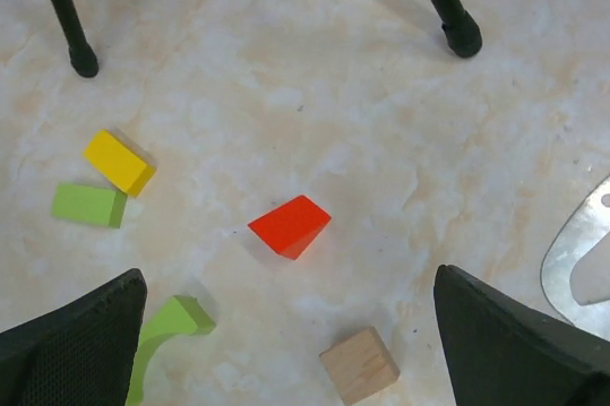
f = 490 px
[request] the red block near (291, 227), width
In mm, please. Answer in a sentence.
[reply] To fit around the red block near (291, 227), the fingers should spread 28mm.
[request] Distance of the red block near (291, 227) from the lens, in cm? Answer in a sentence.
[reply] The red block near (291, 227) has a depth from the camera of 28.0cm.
